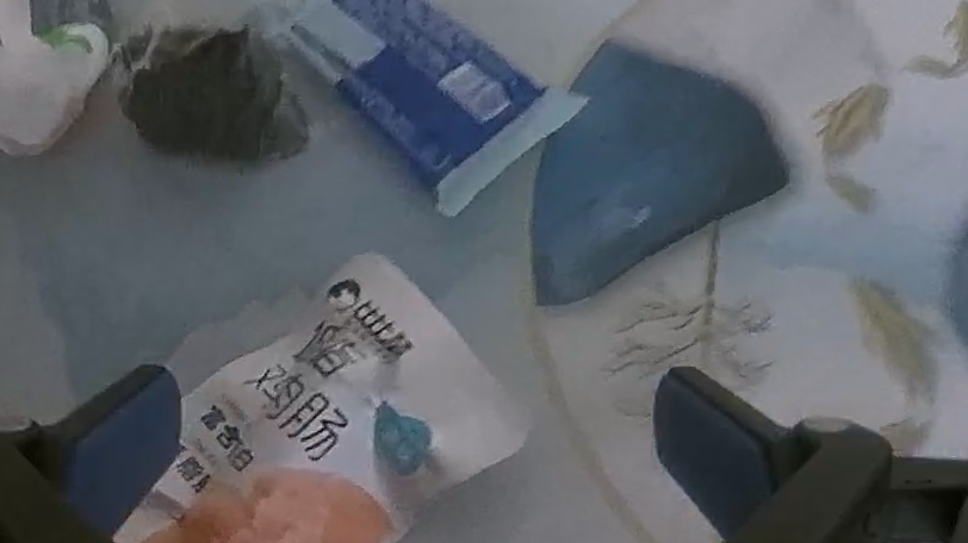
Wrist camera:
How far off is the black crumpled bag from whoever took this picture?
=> approx. 239 millimetres
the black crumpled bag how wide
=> approx. 51 millimetres
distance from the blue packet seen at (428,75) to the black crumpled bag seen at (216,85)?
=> approx. 60 millimetres
